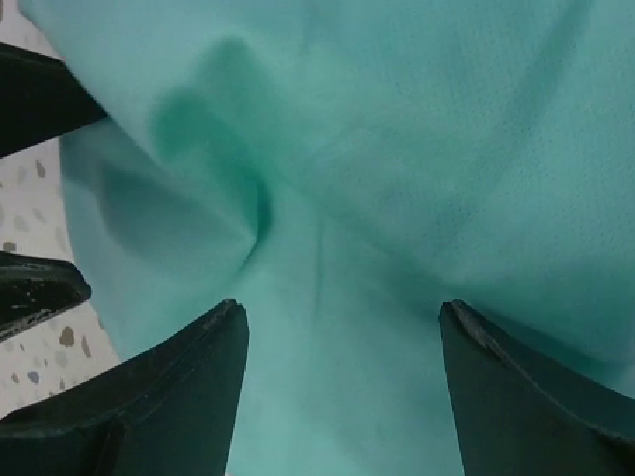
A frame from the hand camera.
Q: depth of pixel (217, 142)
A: 16.4 cm
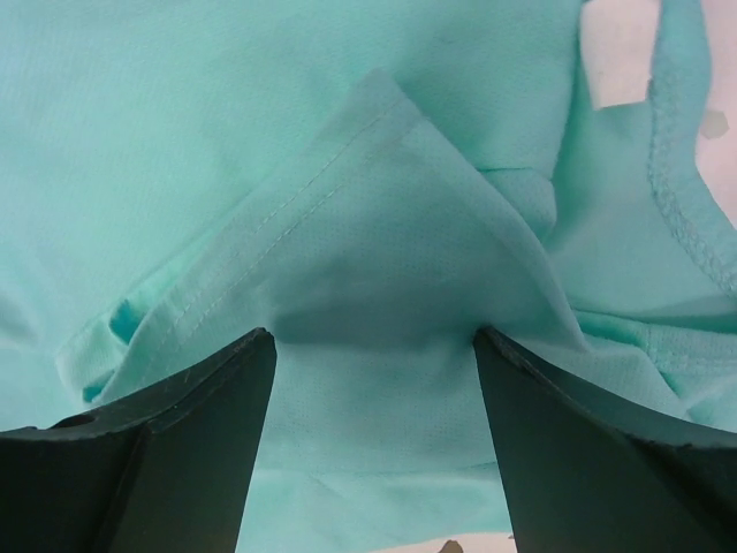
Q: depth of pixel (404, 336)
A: 15.1 cm
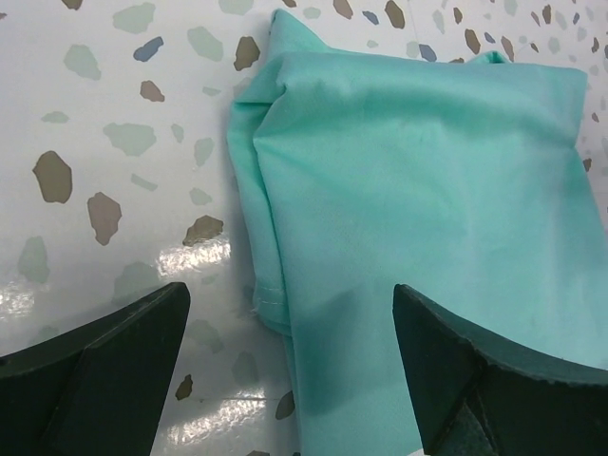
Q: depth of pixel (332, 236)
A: 17.0 cm
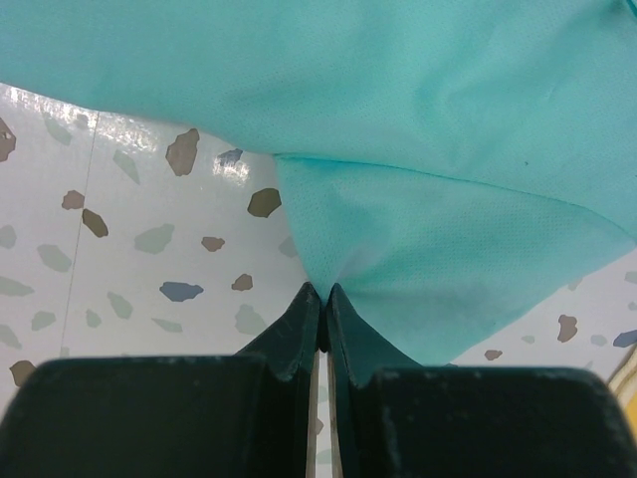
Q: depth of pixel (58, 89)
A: 14.5 cm
